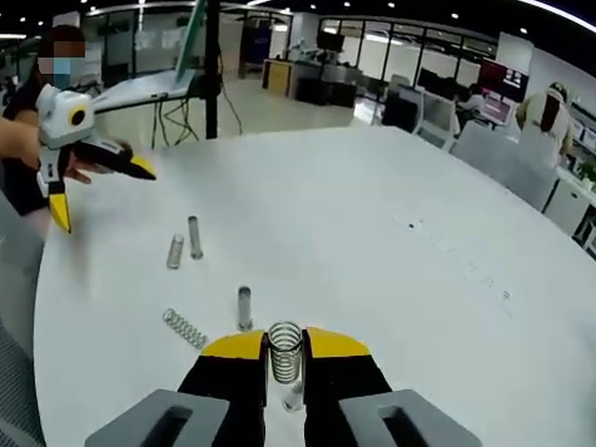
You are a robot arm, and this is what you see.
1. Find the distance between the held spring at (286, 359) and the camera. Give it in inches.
4.7 inches
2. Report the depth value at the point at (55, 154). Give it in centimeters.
21.9 centimeters
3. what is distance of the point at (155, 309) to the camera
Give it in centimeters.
24.7 centimeters
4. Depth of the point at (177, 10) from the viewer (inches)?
142.1 inches
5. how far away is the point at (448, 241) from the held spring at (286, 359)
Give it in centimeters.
42.0 centimeters
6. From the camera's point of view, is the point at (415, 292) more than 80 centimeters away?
no
